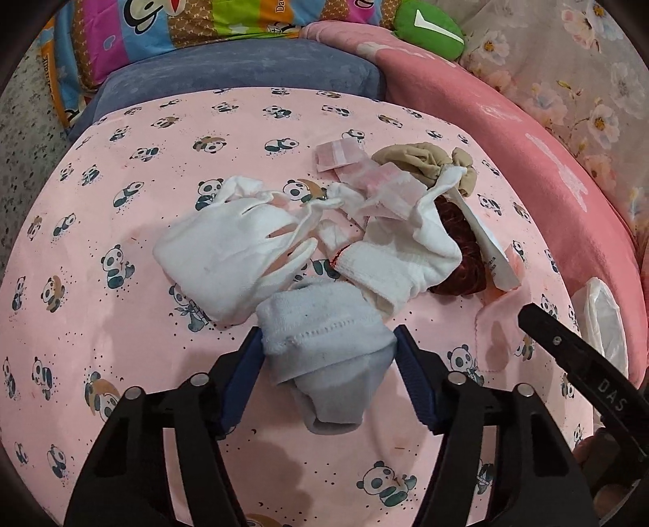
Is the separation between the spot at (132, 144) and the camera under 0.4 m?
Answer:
Yep
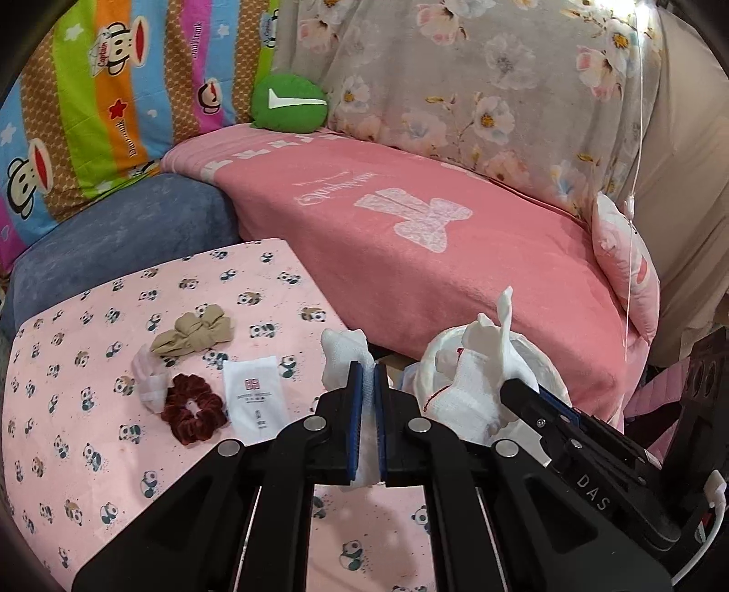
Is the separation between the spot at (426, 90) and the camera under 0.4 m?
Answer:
Nope
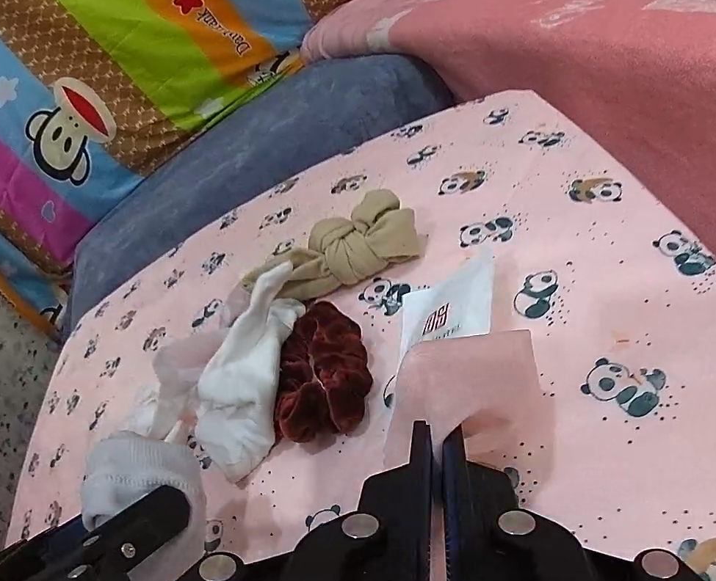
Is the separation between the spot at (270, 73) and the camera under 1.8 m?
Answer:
Yep
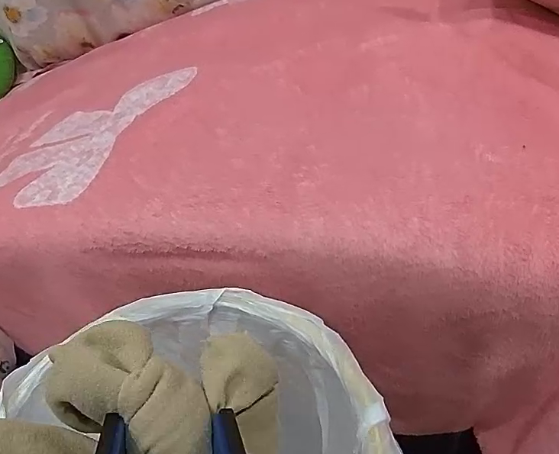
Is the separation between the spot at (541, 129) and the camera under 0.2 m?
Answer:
Nope
